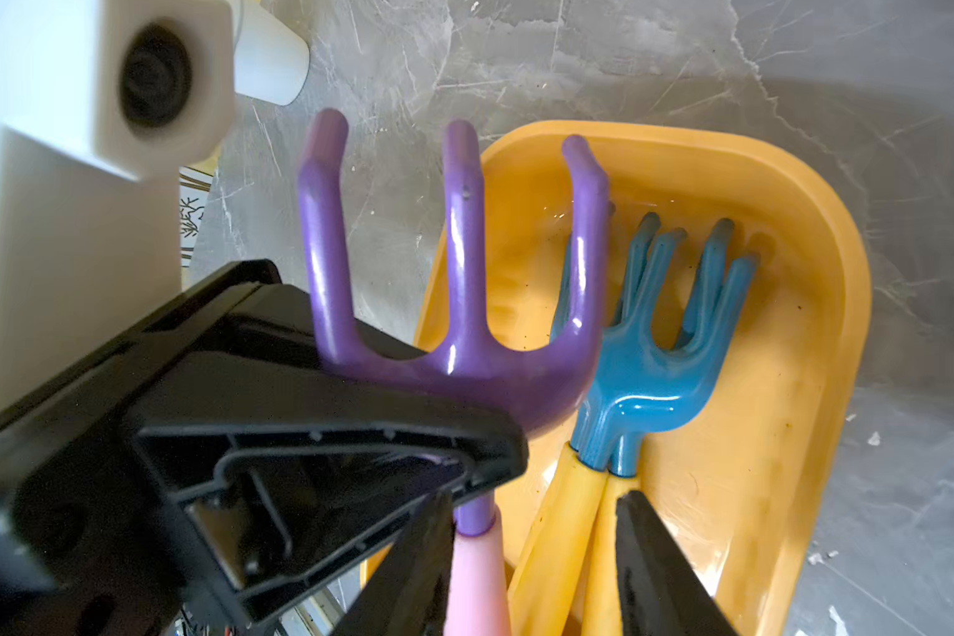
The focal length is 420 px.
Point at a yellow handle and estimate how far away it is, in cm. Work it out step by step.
Location: (557, 540)
Edges: (526, 540), (583, 557)
Size in pixels = sqrt((583 - 526)**2 + (557 - 540)**2) = 59 px
Real size ~ 2.6 cm
Distance = focal length * real size / size in pixels = 420 * 2.6 / 59 = 18.5 cm
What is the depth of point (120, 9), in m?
0.07
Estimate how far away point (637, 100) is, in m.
0.23
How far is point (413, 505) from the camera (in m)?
0.11
